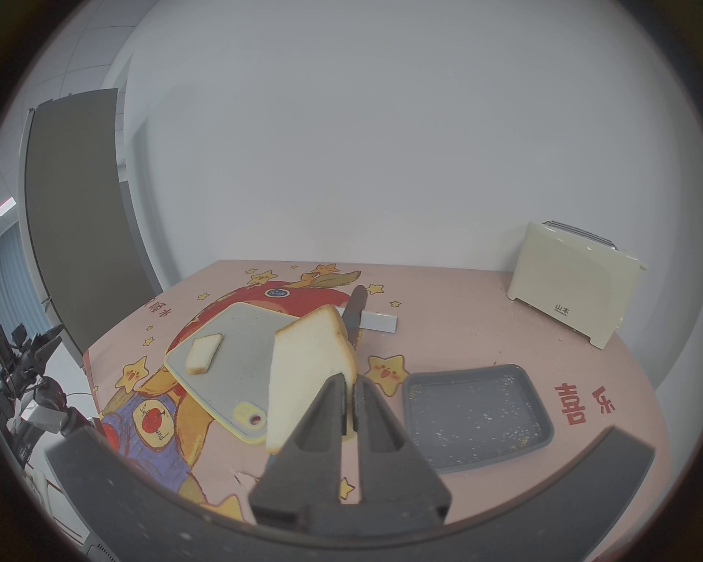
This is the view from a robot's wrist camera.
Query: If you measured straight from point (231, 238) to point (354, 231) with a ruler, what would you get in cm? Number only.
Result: 46.4
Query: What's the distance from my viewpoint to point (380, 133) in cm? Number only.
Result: 36.0
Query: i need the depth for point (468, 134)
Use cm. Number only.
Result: 30.8
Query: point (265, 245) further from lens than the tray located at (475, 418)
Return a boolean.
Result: True
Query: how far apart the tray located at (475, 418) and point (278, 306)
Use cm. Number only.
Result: 36.1
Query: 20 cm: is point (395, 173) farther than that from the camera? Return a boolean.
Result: True
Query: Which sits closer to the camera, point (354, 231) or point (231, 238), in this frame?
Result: point (354, 231)
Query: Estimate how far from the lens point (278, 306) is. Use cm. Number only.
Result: 36.6
